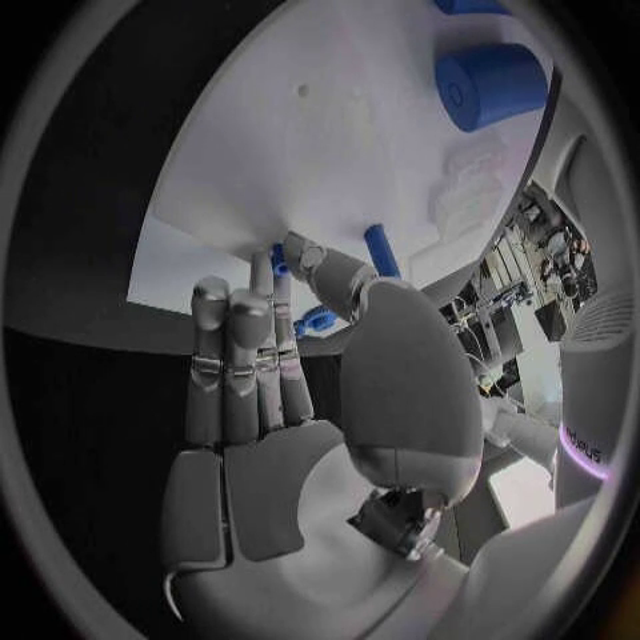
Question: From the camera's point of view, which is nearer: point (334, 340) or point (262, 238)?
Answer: Out of point (334, 340) and point (262, 238), closest to the camera is point (262, 238).

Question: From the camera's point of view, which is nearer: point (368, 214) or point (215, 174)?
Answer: Out of point (368, 214) and point (215, 174), closest to the camera is point (215, 174).

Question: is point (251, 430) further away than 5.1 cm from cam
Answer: yes

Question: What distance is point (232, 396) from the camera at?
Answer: Point (232, 396) lies at roughly 7.7 cm from the camera.

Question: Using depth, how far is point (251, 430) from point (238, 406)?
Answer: In the real scene, point (251, 430) and point (238, 406) are separated by 1.2 cm, point to point.

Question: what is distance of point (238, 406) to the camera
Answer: The camera is separated from point (238, 406) by 7.7 cm.

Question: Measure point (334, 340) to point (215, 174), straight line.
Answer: The Euclidean distance from point (334, 340) to point (215, 174) measures 51.0 cm.

